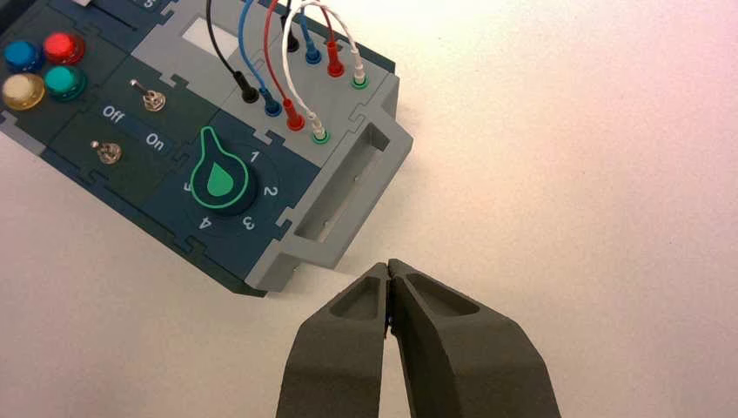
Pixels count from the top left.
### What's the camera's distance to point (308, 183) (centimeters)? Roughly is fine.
I'd say 28 cm.

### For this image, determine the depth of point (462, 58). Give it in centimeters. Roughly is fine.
Approximately 40 cm.

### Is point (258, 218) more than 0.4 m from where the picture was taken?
No.

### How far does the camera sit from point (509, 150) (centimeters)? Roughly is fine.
Its depth is about 37 cm.

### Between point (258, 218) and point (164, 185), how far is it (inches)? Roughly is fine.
Just about 3 in.

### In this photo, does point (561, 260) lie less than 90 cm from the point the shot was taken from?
Yes.

